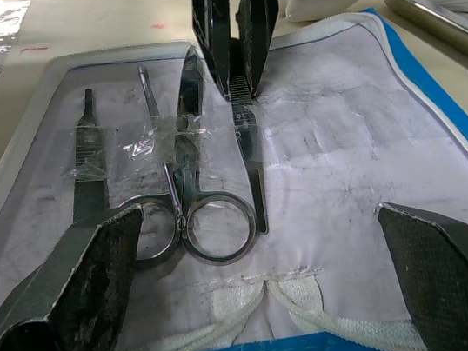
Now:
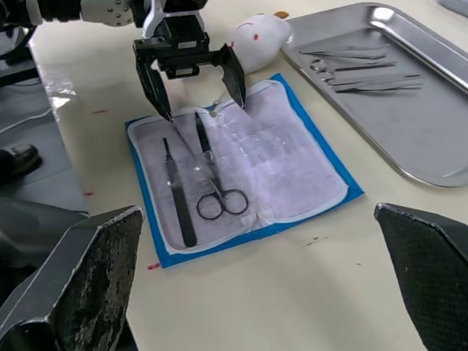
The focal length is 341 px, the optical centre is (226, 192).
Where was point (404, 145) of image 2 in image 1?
out of view
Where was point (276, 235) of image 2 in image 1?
out of view
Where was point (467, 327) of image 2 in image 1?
on the gripper
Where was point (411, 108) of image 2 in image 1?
out of view
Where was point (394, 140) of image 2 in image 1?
out of view
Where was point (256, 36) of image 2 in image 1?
out of view
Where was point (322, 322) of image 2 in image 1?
out of view
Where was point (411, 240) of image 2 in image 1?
on the gripper
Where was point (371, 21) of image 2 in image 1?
out of view
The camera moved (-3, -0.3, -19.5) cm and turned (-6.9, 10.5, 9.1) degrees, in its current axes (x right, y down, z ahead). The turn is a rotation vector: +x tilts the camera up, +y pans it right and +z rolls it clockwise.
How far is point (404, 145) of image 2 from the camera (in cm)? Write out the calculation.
Same point in image 1: out of view, so can't triangulate
Depth ≈ 34.4 cm
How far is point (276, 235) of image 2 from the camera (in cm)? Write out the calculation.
Same point in image 1: out of view, so can't triangulate
Depth ≈ 28.0 cm
